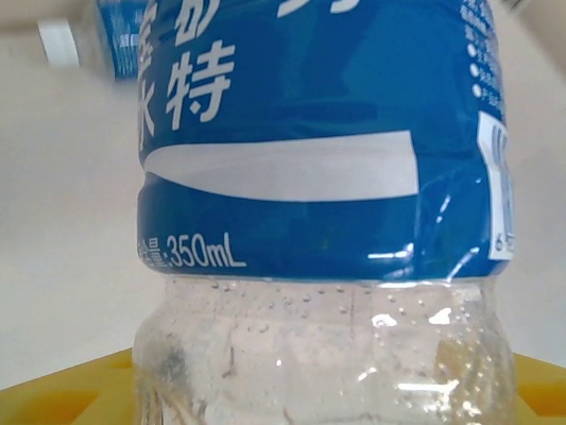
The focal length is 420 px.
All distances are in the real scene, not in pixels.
| distance between the point at (32, 250) and the point at (208, 165) | 27.1 cm. |
| distance from camera to the point at (32, 250) | 28.1 cm. |
| estimated depth of the point at (507, 32) | 59.0 cm. |
| the point at (561, 12) distance from viewpoint | 61.8 cm. |
| depth to the point at (11, 80) | 32.6 cm. |
| the point at (417, 128) depth from viewpoint | 5.1 cm. |
